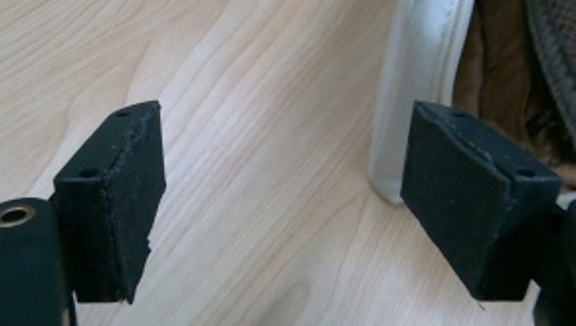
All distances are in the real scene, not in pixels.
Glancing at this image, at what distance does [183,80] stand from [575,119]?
161 millimetres

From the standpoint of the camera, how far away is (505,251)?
7.8 cm

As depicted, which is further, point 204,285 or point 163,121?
point 163,121

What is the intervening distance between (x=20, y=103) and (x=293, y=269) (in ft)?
0.47

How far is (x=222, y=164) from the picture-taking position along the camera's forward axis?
7.31 inches

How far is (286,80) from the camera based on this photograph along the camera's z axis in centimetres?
22.0

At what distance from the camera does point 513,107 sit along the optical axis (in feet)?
0.58

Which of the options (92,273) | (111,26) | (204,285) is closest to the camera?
(92,273)

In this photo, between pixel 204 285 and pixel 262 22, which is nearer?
pixel 204 285

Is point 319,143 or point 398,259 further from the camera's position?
point 319,143

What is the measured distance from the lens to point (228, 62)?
221mm

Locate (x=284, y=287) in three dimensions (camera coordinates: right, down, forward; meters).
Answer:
(-0.002, 0.046, 0.161)

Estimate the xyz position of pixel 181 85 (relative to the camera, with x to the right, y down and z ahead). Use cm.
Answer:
(-5.3, -3.8, 20.7)

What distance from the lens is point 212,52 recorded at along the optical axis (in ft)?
0.73

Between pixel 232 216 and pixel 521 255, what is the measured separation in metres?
0.11

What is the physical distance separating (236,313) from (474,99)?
0.15 m

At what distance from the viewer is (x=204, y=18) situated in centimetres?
23.7

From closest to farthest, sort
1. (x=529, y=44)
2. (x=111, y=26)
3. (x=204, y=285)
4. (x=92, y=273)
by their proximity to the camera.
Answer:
(x=92, y=273), (x=204, y=285), (x=529, y=44), (x=111, y=26)

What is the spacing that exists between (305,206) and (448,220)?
0.312ft

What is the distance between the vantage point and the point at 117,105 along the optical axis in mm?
195

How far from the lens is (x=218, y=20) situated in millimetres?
238

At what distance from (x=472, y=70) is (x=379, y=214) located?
0.10m

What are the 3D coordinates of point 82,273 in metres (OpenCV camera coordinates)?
(-0.037, 0.020, 0.075)
